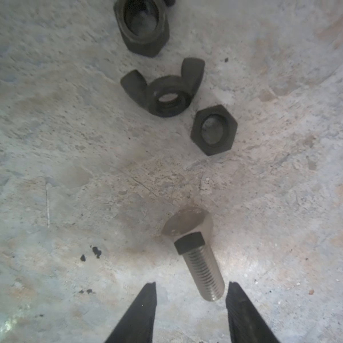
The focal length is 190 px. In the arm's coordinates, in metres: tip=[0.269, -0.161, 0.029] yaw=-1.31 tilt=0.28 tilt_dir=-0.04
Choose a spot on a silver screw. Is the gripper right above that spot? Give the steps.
Silver screw: at (195, 252)
Where the gripper would land: (189, 280)
Error right in the image ≈ 0.002 m
Error up in the image ≈ 0.017 m
Image right, in the arm's axes = (cos(yaw), sin(yaw)) = (cos(-1.31), sin(-1.31)) = (0.258, -0.966)
Image up, in the arm's axes = (-sin(yaw), cos(yaw)) = (0.966, 0.258)
Move = error right × image right + error up × image up = 0.002 × (0.258, -0.966) + 0.017 × (0.966, 0.258) = (0.017, 0.002) m
Goal = tip + move = (0.269, -0.161) + (0.017, 0.002) = (0.286, -0.159) m
Distance to move = √(0.017² + 0.002²) = 0.017 m
Lined up (within 0.02 m)? 0.017 < 0.02, so yes
